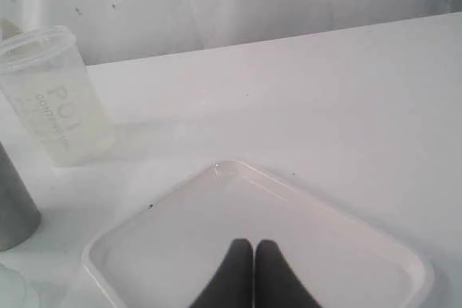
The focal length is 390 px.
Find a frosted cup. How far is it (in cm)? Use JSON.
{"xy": [55, 96], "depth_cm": 43.6}
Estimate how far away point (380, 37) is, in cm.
64.1
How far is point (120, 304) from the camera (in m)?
0.297
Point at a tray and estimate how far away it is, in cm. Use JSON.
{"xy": [153, 248], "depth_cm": 34.9}
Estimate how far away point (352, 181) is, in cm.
37.5
